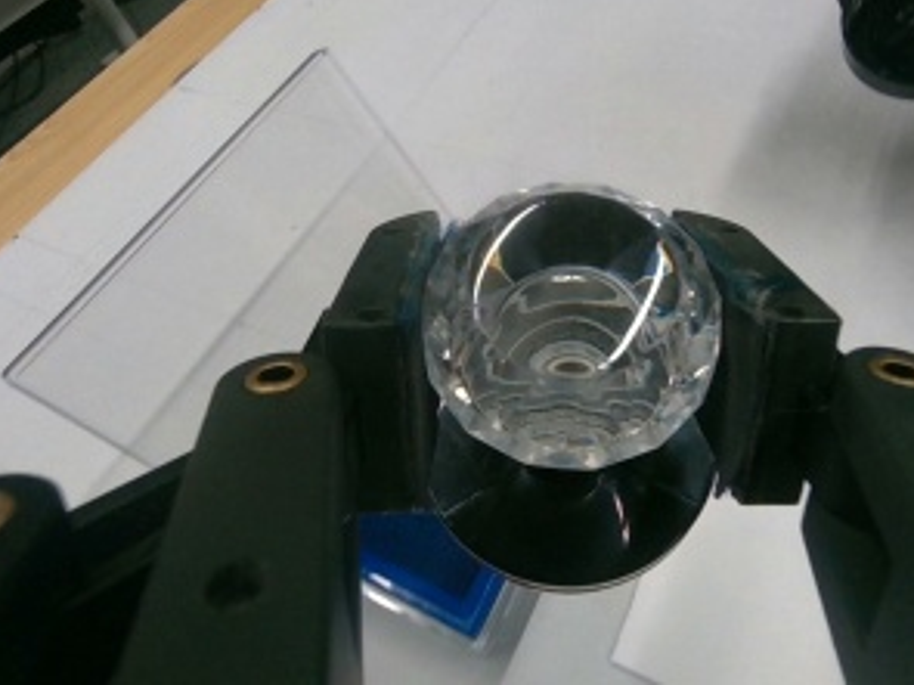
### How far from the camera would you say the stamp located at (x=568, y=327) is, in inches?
3.8

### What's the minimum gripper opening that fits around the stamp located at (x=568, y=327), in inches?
1.5

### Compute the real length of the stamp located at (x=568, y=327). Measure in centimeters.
6.2

